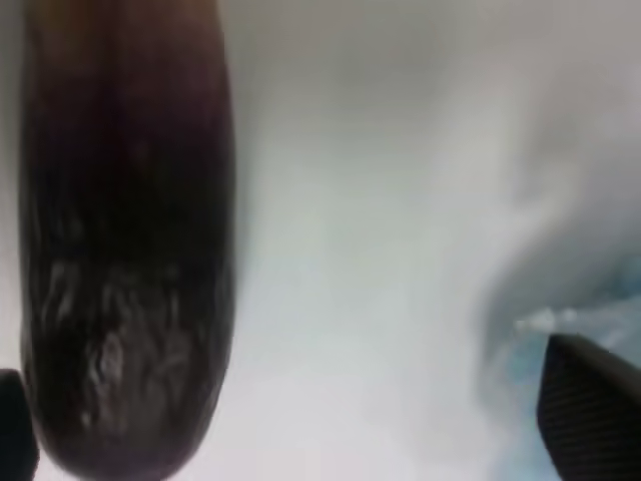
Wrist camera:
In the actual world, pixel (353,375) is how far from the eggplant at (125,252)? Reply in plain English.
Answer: Somewhere around 9.1 centimeters.
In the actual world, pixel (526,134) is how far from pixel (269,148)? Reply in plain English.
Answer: Somewhere around 6.8 centimeters.
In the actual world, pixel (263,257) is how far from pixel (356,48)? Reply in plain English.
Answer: Somewhere around 5.6 centimeters.
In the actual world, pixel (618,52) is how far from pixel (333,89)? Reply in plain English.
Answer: Somewhere around 7.5 centimeters.
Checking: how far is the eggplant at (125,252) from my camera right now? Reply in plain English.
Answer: It's roughly 11.4 centimeters from the lens.
